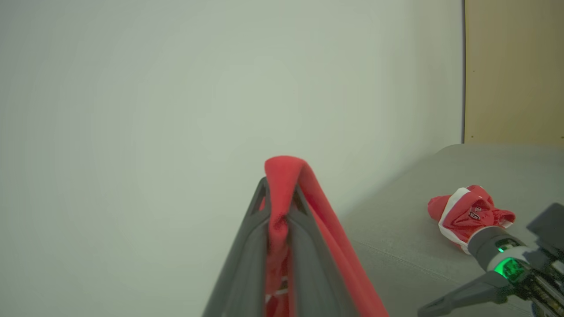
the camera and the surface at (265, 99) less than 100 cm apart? Yes.
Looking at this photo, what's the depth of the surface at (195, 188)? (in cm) Around 48.1 cm.
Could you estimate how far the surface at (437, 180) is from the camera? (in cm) About 75.9 cm from the camera.
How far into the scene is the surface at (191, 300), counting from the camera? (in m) Looks like 0.488 m.
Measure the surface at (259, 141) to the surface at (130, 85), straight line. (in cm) Estimated: 29.8 cm.
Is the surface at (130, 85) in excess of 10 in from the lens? Yes.
